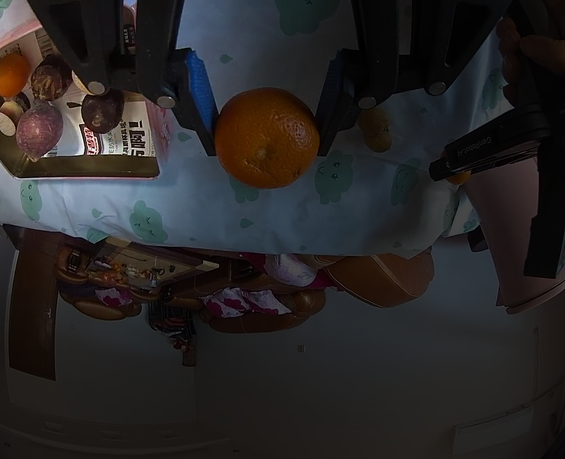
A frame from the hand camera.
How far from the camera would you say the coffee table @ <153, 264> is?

1.55 m

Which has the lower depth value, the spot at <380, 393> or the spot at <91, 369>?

the spot at <380, 393>

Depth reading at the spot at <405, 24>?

0.11 m

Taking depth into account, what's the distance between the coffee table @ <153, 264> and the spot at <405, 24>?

1.80 m

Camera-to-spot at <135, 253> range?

1.36 m

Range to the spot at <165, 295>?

3.23 m

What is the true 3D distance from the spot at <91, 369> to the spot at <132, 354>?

0.85 m

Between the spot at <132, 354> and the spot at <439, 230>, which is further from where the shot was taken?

the spot at <132, 354>

